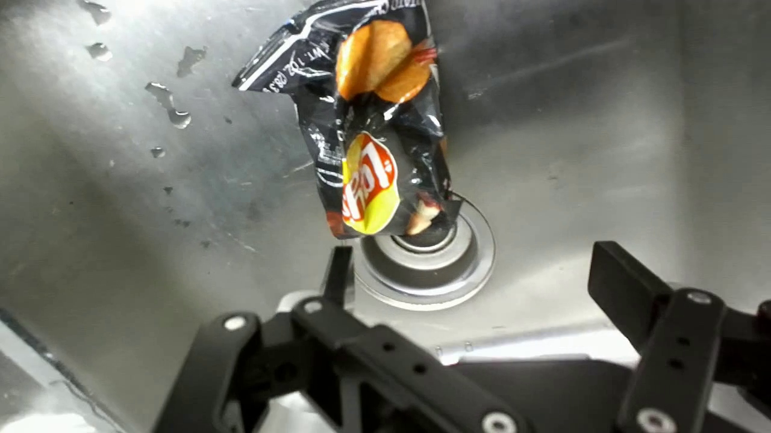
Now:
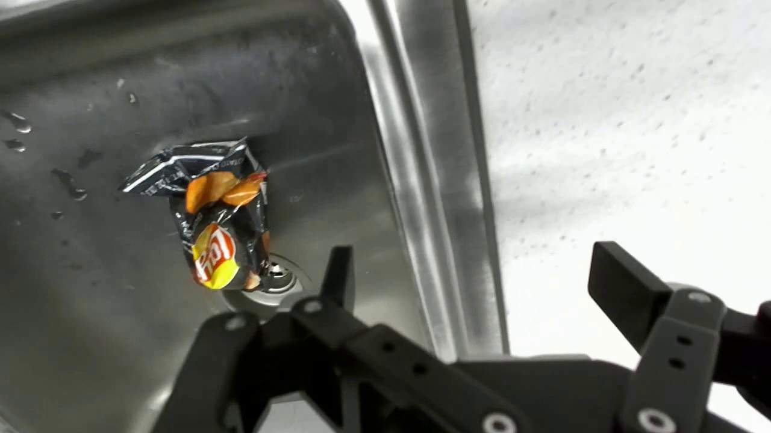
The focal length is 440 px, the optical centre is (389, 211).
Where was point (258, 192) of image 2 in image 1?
[427, 79]
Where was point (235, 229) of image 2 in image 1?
[398, 137]
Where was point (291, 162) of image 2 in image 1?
[474, 27]
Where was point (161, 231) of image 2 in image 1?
[285, 164]
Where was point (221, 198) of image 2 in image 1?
[376, 91]
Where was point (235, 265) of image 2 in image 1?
[397, 196]
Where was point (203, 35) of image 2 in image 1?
out of view
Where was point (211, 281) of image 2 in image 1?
[363, 222]
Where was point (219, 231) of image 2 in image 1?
[372, 145]
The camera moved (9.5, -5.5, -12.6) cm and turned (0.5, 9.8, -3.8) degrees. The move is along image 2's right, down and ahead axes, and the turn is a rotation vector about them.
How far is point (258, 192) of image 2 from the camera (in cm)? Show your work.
In image 1: (427, 79)
Lens distortion: small
Corrected for the turn = (427, 79) rotated by (-0.5, -9.8, 3.8) degrees = (360, 84)
Shift in y = 84 - 192 = -108 px
Pixels from centre = 84 - 211 = -127 px
Depth = (focal length · move down - pixels from centre · move ahead) / shift = (440 · (-5.5) - (-127) · (-12.6)) / (-108) = (-2420 - 1600.2) / (-108) = -4020.2 / (-108) = 37.2 cm
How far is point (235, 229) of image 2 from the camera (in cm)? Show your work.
In image 1: (398, 137)
Lens distortion: small
Corrected for the turn = (398, 137) rotated by (-0.5, -9.8, 3.8) degrees = (327, 138)
Shift in x = 327 - 235 = 92 px
Pixels from centre = 327 - 389 = -62 px
Depth = (focal length · move right - pixels from centre · move ahead) / shift = (440 · 9.5 - (-62) · (-12.6)) / 92 = (4180 - 781.2) / 92 = 3398.8 / 92 = 36.9 cm
